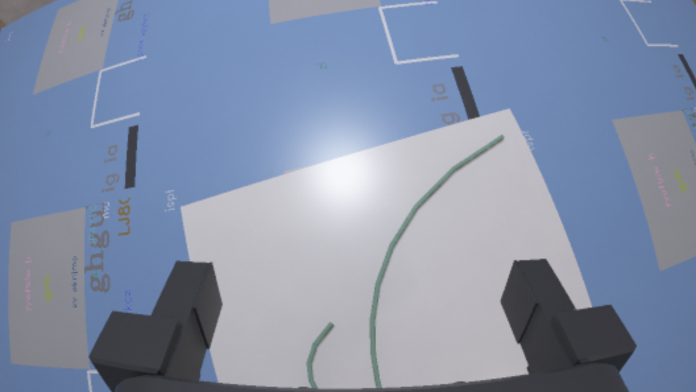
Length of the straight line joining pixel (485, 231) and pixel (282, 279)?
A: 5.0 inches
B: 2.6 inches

A

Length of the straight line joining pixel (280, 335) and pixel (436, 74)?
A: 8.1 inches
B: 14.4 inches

A

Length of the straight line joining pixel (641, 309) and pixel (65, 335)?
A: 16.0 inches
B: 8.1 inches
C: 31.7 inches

A

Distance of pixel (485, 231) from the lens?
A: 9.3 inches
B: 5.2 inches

A

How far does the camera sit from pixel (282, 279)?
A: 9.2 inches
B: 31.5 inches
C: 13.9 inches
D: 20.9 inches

A

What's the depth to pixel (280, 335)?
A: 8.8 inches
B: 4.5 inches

A

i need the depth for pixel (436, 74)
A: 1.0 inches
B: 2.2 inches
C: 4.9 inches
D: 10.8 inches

D

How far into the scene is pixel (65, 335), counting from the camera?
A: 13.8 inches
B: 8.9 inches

B

